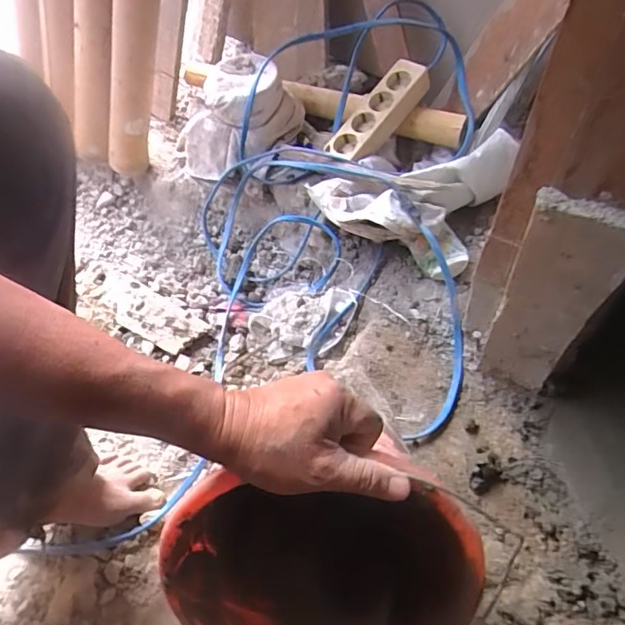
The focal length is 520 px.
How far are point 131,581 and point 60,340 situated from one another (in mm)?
434

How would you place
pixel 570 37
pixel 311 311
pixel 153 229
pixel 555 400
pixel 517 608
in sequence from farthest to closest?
pixel 153 229 > pixel 311 311 > pixel 555 400 > pixel 517 608 > pixel 570 37

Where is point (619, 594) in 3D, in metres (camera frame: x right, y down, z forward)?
(0.297, 0.272, 0.504)

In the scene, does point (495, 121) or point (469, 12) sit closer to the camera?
point (495, 121)

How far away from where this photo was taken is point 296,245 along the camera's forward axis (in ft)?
2.80

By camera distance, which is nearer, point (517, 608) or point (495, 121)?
point (517, 608)

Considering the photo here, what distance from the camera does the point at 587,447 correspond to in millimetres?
579

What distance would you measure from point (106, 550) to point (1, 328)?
45.0cm

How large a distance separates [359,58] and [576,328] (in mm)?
581

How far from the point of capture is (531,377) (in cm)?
59.7

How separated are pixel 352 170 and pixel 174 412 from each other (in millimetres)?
514

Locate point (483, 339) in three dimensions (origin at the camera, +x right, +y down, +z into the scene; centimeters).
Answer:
(20.3, 3.2, 62.0)

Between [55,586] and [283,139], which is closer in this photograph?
[55,586]

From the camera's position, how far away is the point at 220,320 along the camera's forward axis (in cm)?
81.5

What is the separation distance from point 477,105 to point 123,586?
0.78m

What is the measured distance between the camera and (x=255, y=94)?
0.80 m

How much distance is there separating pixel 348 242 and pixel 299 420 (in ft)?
1.71

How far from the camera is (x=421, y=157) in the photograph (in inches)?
32.33

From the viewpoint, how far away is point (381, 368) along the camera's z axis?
672 mm

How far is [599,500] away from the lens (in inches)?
21.70

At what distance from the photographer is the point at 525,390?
2.062ft

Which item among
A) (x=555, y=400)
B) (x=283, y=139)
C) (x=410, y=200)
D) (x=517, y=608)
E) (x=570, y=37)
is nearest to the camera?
(x=570, y=37)

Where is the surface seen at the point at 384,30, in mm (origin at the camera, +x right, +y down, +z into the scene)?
(108, -425, 786)
